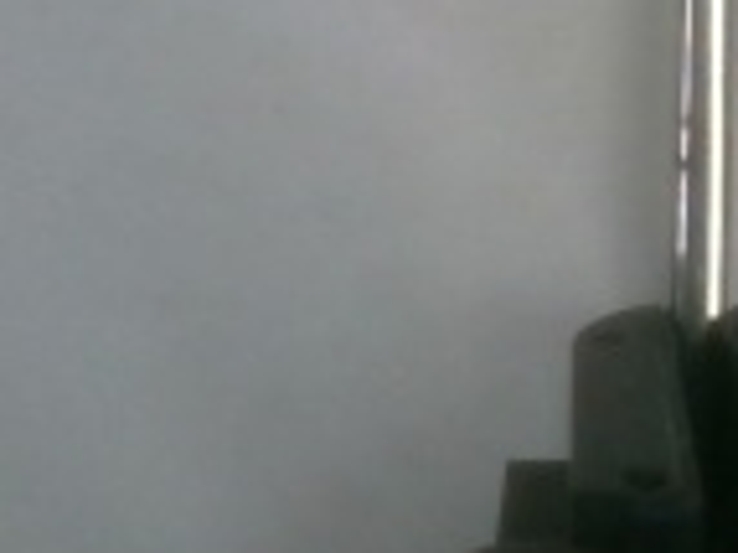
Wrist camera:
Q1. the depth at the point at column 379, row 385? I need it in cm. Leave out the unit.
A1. 12.2

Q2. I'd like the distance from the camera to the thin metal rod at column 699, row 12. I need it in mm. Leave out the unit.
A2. 111

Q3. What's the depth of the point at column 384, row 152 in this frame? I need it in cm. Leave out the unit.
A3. 11.9

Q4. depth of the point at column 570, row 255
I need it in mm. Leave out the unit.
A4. 116

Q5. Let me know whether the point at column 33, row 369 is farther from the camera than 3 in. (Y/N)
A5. Y.

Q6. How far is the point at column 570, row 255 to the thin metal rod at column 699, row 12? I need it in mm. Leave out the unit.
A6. 28

